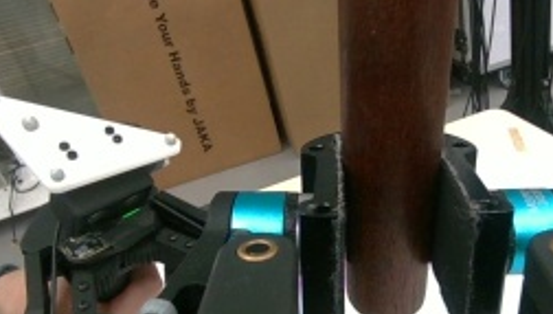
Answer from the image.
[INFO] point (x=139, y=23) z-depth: 1.79 m
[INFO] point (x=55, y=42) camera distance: 2.55 m
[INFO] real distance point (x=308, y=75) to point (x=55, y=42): 1.41 m
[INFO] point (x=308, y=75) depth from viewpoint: 1.92 m
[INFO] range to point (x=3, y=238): 2.08 m
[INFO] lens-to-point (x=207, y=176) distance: 2.10 m
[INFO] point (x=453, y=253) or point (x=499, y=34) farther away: point (x=499, y=34)
